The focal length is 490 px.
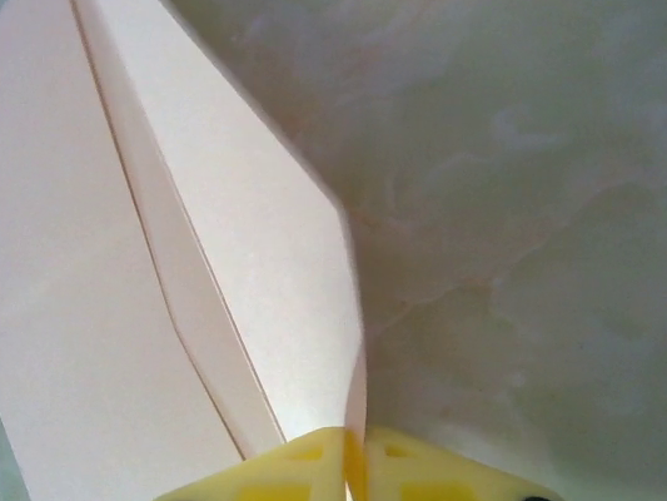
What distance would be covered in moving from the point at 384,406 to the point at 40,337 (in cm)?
11.7

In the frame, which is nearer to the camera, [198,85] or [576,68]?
[576,68]

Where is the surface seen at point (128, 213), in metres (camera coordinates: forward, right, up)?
(0.134, -0.056, 0.010)

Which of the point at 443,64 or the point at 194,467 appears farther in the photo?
the point at 194,467

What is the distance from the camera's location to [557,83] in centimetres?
8.5

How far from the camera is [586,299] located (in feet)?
0.284

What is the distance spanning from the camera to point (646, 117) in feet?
0.262

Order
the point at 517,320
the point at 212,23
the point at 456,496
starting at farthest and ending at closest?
the point at 212,23 → the point at 517,320 → the point at 456,496

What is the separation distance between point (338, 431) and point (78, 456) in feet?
0.366

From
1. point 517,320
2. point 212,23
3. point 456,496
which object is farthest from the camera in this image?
point 212,23

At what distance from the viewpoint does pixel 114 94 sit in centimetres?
13.2

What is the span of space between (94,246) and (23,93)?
53mm

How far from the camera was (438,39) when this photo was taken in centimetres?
9.4

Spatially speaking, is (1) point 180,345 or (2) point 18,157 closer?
(1) point 180,345

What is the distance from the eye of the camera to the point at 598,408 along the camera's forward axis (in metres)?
0.087

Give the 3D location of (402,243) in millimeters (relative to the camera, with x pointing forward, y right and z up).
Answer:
(101, 14, 1)

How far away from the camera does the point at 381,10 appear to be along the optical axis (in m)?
0.098

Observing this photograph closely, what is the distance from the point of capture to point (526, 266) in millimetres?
90

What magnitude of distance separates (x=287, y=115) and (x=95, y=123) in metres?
0.062

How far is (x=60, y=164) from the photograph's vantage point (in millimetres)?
144

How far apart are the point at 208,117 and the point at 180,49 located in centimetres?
1.9

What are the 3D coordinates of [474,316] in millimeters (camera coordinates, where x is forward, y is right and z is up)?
(96, 28, -13)

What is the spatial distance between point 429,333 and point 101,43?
114mm
